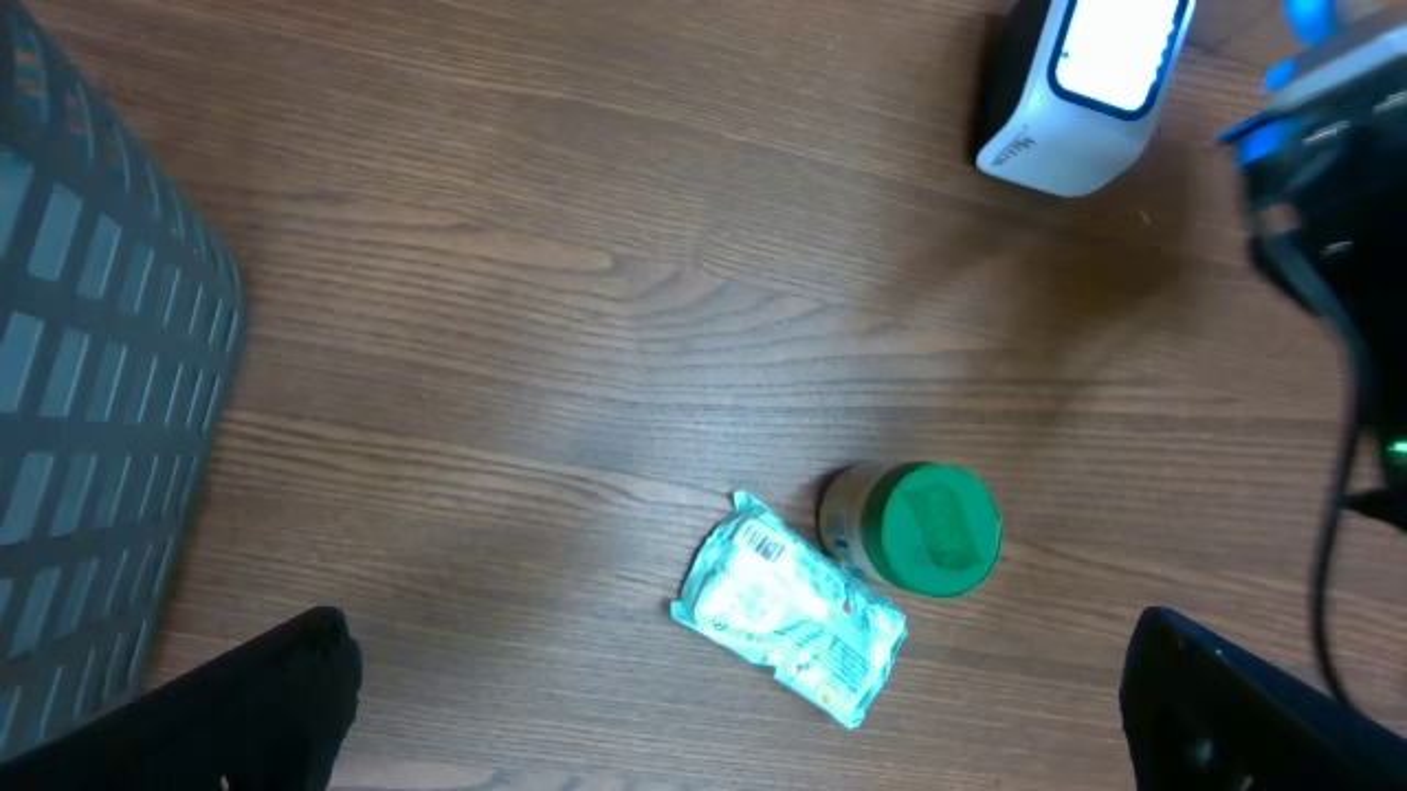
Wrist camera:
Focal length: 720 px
[request] Tell me the coordinates of the teal pack in the camera's frame of reference, where the axes are x right, y up, z backward, in centimeters.
[reply] [3.6, -11.0, -38.4]
